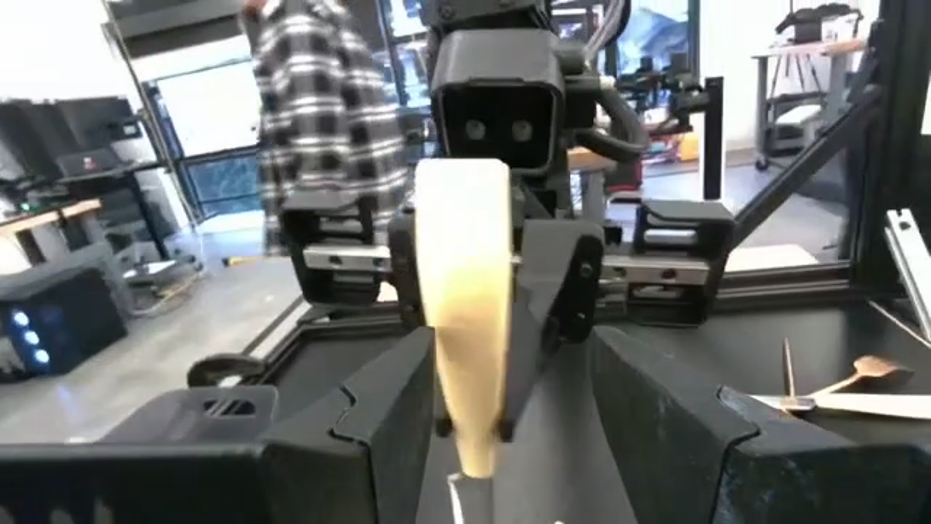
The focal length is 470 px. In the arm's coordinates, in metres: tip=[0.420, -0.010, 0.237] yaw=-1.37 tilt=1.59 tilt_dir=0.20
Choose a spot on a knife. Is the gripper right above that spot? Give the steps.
Knife: at (904, 406)
Spot straight below the gripper: (513, 348)
Error right in the picture ≈ 0.310 m
Error up in the picture ≈ 0.225 m (as if seen from straight overhead; perspective puts the point's pixel below the landing spot)
Picture right, in the arm's axes = (cos(yaw), sin(yaw)) = (cos(-1.37), sin(-1.37)) = (0.199, -0.980)
Picture up, in the arm's axes = (-sin(yaw), cos(yaw)) = (0.980, 0.199)
Move = error right × picture right + error up × picture up = 0.310 × (0.199, -0.980) + 0.225 × (0.980, 0.199) = (0.282, -0.259) m
New position = tip + move = (0.420, -0.010) + (0.282, -0.259) = (0.702, -0.269) m
Distance to move = √(0.282² + (-0.259)²) = 0.383 m
Lined up (within 0.02 m)? 0.383 ≥ 0.02, so no
